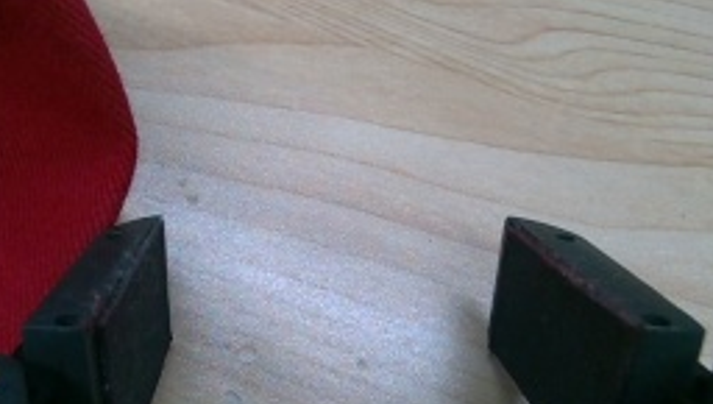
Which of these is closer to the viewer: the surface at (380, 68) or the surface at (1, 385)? The surface at (1, 385).
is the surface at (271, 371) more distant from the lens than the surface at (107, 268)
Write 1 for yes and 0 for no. 1
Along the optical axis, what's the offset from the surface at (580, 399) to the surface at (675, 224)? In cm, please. By about 5.6cm.
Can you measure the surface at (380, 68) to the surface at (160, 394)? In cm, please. approx 8.9cm
